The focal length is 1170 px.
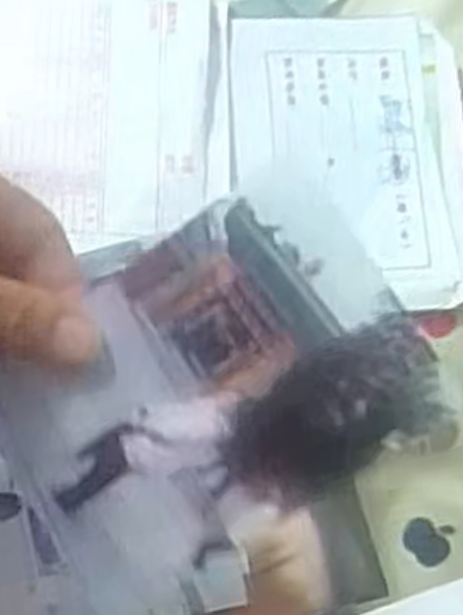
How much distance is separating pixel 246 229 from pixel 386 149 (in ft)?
0.645

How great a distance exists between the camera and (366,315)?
332mm

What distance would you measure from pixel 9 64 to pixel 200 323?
20.2 centimetres

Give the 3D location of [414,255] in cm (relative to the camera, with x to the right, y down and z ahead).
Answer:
(7.6, -2.2, 50.2)

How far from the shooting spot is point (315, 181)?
51.0 centimetres

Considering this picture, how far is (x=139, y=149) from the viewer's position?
49.0 cm

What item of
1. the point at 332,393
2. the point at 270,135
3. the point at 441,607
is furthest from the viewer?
the point at 270,135

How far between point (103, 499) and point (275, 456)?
0.180 ft

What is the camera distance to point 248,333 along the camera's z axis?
34.1 cm

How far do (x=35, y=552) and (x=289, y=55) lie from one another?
9.77 inches

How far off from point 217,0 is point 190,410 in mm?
251

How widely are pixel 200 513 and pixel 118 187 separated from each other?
183mm

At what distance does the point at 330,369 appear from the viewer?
334mm

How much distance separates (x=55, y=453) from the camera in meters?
0.353

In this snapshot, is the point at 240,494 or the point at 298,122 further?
the point at 298,122

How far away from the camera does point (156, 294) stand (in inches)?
13.71

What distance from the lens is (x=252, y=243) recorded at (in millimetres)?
340

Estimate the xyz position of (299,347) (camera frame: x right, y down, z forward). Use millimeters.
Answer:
(19, 12, 338)

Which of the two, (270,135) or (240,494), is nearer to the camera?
(240,494)

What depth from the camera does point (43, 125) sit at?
0.489 metres

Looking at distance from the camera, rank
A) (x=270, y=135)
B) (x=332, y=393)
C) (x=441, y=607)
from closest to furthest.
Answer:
(x=441, y=607) < (x=332, y=393) < (x=270, y=135)

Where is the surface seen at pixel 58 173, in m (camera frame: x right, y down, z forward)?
(-0.071, -0.055, 0.482)

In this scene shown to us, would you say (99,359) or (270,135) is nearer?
(99,359)
